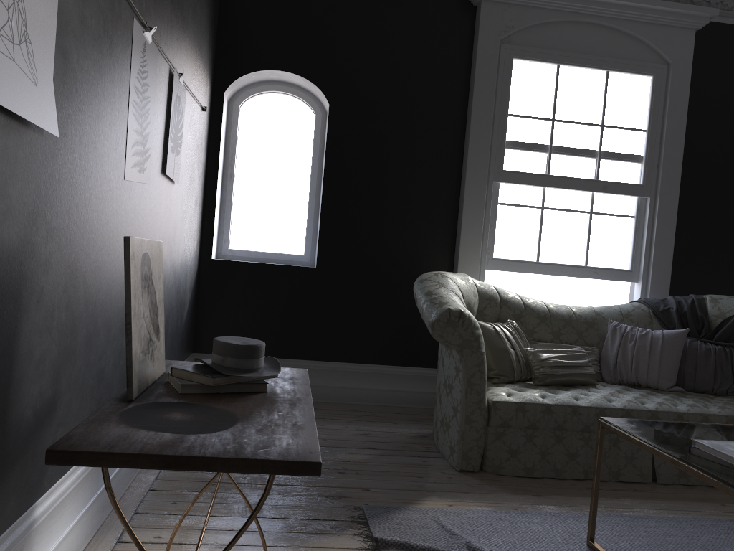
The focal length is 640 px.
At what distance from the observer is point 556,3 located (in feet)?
16.7

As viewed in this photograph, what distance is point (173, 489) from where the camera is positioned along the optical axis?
9.86ft

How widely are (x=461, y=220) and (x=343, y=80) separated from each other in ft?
4.81

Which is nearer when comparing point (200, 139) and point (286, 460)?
point (286, 460)

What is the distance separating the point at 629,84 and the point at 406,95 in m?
1.88

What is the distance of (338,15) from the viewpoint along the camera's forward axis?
200 inches

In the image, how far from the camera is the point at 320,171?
17.7 feet

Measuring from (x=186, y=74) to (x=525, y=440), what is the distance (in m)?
2.96

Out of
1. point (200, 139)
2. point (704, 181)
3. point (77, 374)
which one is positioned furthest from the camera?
point (704, 181)

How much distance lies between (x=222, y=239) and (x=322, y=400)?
1579 millimetres

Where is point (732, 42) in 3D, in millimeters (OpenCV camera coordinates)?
(3147, -2114, 5476)

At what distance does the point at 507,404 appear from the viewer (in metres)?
3.67

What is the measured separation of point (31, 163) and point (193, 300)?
319cm

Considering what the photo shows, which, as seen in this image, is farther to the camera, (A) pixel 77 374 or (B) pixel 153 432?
(A) pixel 77 374

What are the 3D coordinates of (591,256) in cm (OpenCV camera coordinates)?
(190, -27, 538)

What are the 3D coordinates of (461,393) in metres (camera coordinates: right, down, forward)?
(0.54, 0.60, 3.64)

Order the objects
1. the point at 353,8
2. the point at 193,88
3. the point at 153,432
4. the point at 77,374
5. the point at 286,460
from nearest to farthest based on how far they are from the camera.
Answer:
the point at 286,460 → the point at 153,432 → the point at 77,374 → the point at 193,88 → the point at 353,8

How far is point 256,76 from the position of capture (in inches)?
202

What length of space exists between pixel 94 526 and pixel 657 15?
5.38 m

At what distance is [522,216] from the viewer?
208 inches

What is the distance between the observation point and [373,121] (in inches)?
202

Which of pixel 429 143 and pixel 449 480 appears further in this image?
pixel 429 143

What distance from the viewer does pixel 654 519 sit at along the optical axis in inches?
123
